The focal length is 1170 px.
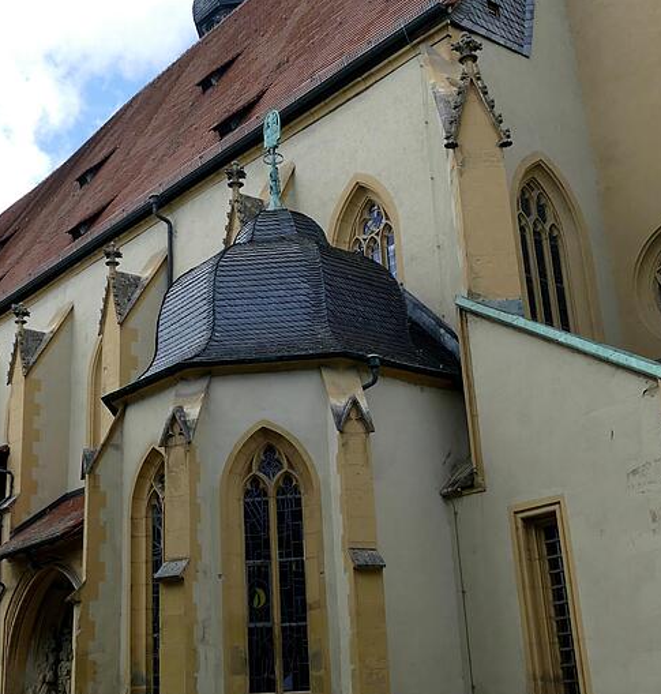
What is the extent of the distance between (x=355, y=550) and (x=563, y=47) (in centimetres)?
835

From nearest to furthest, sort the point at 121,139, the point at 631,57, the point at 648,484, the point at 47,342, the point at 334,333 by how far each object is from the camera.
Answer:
the point at 648,484 < the point at 334,333 < the point at 631,57 < the point at 47,342 < the point at 121,139

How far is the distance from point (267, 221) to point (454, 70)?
2.91 m

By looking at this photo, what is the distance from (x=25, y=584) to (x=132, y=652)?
610 centimetres

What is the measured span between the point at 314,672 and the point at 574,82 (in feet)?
29.1

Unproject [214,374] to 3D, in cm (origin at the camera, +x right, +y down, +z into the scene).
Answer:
(-114, 27, 1151)

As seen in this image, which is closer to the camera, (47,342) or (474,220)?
(474,220)

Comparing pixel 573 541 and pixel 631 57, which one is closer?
pixel 573 541

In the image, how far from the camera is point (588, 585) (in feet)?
33.8

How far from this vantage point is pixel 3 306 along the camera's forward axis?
75.0 feet

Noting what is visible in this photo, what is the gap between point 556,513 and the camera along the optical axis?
35.1 feet

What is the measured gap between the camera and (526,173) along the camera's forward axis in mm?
14434

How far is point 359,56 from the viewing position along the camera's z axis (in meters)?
15.1

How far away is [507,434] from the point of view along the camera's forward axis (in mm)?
11286

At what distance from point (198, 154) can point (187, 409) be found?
8221mm

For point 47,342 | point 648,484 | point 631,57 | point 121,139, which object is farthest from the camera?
point 121,139

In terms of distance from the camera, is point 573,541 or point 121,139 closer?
point 573,541

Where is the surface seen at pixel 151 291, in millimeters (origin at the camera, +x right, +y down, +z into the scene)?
(-2745, -857, 17903)

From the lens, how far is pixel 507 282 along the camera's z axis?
1258 centimetres

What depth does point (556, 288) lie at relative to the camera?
46.8 feet

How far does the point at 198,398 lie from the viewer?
11321 millimetres

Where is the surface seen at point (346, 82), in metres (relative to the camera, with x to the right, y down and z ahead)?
(0.22, -3.51, 15.46)

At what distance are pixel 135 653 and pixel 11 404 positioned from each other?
8.97 metres
